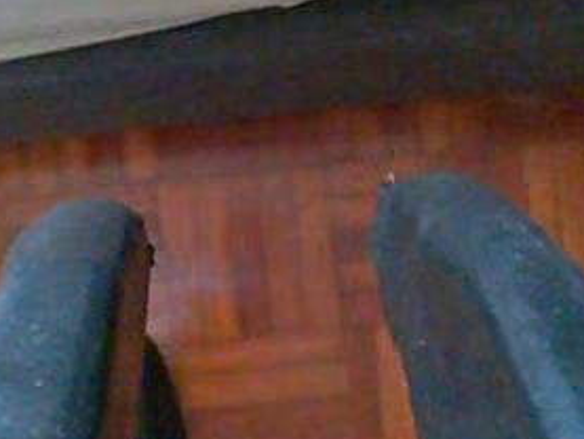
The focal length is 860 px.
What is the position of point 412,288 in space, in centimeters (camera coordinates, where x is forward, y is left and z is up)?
(8.5, -1.2, -0.7)

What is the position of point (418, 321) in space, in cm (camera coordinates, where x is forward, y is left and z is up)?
(8.4, -1.2, -1.0)

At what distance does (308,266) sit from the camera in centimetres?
66.8

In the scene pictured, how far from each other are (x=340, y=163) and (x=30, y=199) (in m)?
0.24

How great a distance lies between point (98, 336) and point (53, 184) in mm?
607

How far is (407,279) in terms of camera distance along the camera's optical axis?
0.285 ft

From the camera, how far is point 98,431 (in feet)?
0.20

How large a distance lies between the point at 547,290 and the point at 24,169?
2.033 feet

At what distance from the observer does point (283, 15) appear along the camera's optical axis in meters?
0.39

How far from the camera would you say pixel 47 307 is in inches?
2.58

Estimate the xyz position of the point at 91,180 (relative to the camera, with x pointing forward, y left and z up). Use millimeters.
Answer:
(654, 156, 29)

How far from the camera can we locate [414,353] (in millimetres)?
88

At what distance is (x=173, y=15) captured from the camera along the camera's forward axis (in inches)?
13.59

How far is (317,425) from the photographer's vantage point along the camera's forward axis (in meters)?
0.67

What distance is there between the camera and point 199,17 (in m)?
0.35
